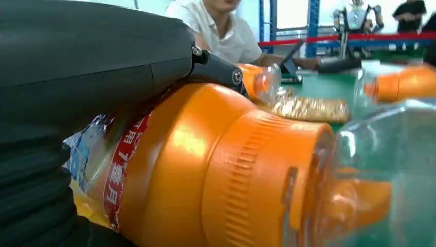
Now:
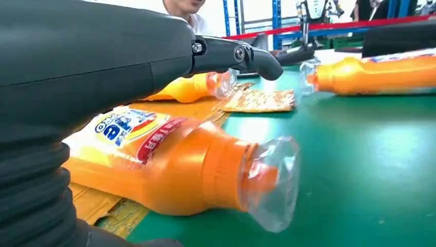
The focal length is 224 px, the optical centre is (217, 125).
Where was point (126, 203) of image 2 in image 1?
hidden
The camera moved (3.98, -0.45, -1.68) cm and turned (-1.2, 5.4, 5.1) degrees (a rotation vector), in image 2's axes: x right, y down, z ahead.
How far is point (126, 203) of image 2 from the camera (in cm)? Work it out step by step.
In image 1: hidden, so can't triangulate
Depth by eye ≈ 18.9 cm
